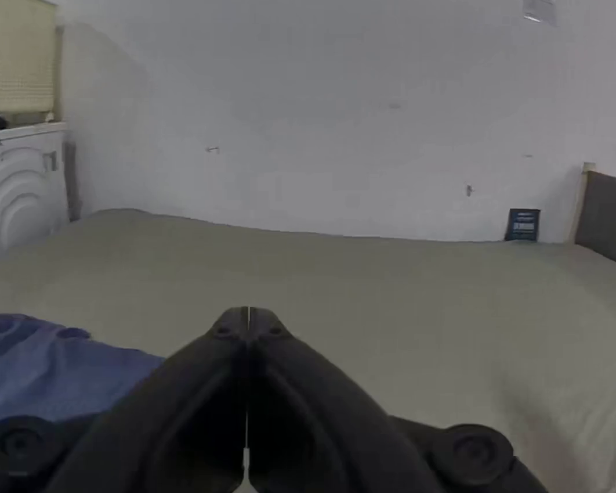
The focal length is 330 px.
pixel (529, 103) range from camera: 1.069 m
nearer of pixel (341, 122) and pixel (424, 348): Pixel (424, 348)
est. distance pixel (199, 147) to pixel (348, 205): 0.589 m
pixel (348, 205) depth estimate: 1.196 m
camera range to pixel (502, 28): 0.958 m
